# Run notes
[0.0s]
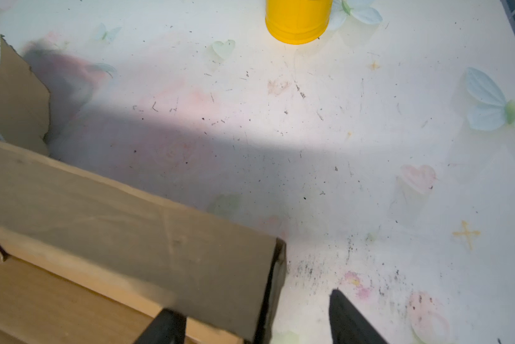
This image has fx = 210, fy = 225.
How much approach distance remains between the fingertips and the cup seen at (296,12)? That'd be 10 inches.
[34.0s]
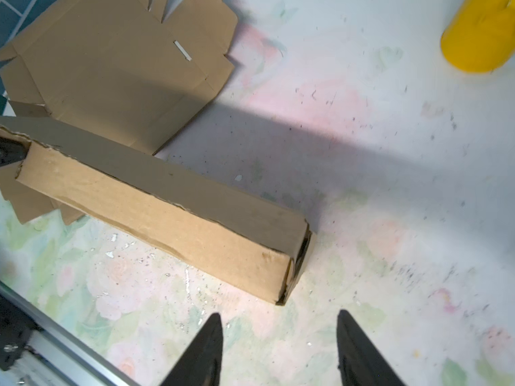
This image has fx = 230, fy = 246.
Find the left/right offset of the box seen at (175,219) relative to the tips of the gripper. Close to 3 inches to the left.
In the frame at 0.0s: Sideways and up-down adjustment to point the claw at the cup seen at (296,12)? The move is 2 inches to the right and 6 inches up.
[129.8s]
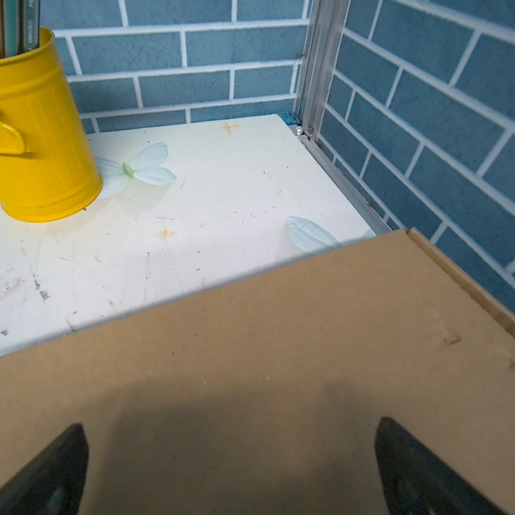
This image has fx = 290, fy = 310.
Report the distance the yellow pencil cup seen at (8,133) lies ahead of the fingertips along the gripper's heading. About 6 inches.
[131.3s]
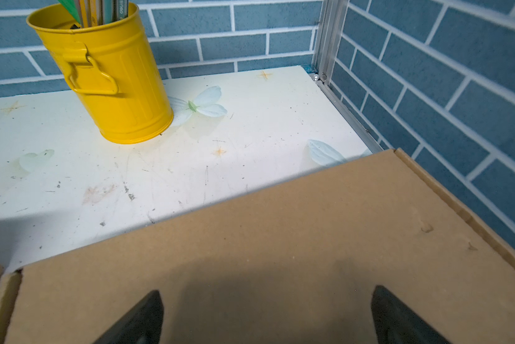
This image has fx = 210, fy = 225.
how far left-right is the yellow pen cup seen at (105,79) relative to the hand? Probably 6 inches to the left.
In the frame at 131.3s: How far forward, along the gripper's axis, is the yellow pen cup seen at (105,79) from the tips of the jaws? Something like 6 inches.
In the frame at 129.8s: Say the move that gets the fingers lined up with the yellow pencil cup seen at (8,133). Approximately 6 inches to the left and 3 inches up.
